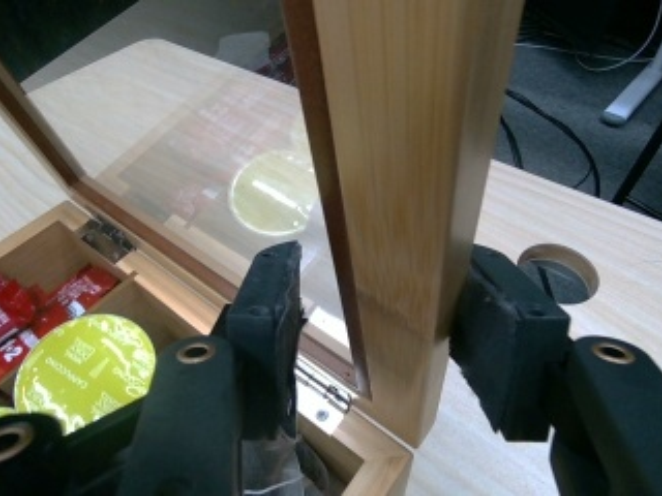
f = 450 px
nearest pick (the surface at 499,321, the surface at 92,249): The surface at 499,321.
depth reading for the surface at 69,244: 25.3 centimetres.
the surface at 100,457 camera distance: 6.2 centimetres.
